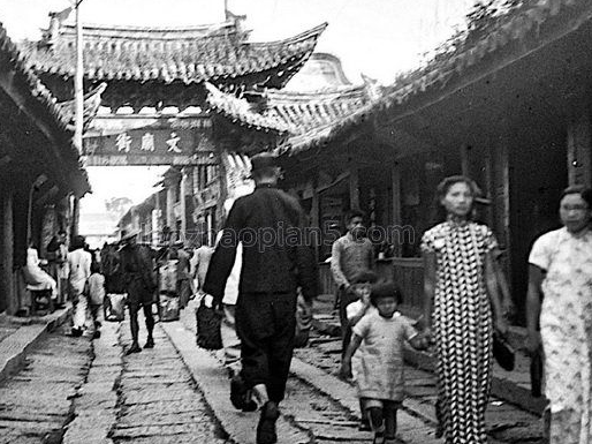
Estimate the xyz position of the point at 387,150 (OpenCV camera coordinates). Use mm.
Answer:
(1269, -990, 13029)

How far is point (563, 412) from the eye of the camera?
4.70m

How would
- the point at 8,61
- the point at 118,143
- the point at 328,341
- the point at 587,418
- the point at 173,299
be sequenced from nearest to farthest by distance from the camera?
1. the point at 587,418
2. the point at 8,61
3. the point at 328,341
4. the point at 173,299
5. the point at 118,143

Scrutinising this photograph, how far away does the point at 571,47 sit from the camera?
7.16 meters

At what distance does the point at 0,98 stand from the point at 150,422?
3744 mm

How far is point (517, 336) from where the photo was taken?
9059 mm

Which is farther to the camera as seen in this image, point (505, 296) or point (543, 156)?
point (543, 156)

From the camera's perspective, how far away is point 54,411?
293 inches

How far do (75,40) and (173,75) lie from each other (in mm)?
3122

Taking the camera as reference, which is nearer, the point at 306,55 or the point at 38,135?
the point at 38,135

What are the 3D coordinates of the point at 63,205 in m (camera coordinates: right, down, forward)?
(-5.93, -0.41, 23.83)

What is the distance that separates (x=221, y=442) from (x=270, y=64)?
65.5 feet

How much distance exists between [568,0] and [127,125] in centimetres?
1857

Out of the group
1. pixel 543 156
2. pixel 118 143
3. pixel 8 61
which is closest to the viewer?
pixel 8 61

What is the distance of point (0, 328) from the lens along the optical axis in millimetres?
12746

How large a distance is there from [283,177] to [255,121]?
2.49 meters

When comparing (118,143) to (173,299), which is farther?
(118,143)

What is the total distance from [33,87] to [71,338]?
587 centimetres

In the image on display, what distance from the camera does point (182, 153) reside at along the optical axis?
2362 centimetres

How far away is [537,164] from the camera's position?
32.2ft

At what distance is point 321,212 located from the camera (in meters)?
17.8

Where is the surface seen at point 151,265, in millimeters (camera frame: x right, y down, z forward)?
(-1787, 541, 11538)

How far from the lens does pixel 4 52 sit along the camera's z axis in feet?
24.2
